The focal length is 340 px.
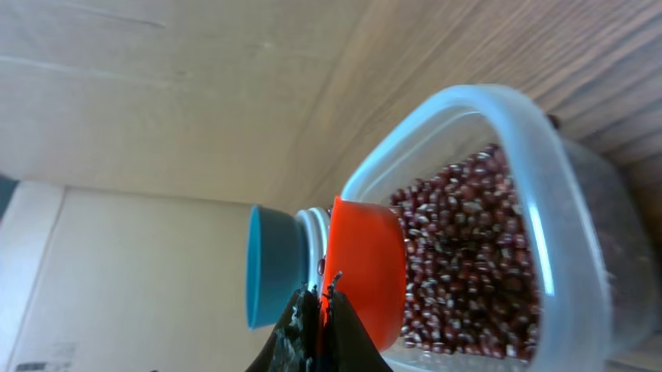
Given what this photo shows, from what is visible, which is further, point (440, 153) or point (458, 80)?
point (458, 80)

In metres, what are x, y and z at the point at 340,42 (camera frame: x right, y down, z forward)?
(0.018, -0.203, 0.481)

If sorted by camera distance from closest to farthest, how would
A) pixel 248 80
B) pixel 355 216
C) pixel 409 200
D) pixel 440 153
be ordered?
1. pixel 355 216
2. pixel 440 153
3. pixel 409 200
4. pixel 248 80

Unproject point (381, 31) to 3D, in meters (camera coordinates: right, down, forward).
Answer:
(0.058, -0.169, 0.369)

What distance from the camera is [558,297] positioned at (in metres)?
0.084

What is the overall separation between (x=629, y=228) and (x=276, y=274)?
13.24 inches

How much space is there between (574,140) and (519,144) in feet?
0.275

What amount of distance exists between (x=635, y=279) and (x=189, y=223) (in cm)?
126.1

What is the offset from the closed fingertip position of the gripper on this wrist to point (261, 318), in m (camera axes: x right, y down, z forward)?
(-0.081, 0.128, 0.311)

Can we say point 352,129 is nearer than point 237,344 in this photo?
Yes

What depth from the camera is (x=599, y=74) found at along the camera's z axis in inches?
5.78

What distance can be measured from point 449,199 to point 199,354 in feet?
3.995

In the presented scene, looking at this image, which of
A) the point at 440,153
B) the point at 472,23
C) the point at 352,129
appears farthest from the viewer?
the point at 352,129

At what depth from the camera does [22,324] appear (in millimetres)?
1032

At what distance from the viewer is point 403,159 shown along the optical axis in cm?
17.7

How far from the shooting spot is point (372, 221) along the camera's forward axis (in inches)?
4.96

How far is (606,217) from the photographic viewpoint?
11.5 centimetres

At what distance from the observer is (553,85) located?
16.7 centimetres

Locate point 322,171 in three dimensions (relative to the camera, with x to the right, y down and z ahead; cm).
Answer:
(-1.0, -2.2, 53.6)

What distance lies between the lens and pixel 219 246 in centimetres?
122.8

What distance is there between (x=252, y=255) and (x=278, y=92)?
0.284m

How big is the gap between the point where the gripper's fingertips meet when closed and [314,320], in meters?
0.021

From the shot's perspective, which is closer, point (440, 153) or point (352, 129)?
point (440, 153)

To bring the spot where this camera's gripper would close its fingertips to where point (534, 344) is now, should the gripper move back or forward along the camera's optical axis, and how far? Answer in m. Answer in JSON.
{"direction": "forward", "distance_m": 0.027}

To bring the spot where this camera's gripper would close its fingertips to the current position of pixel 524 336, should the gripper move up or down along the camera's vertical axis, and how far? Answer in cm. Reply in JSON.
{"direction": "down", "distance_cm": 2.2}

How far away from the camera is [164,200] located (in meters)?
1.206

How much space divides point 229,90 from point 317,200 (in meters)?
0.249
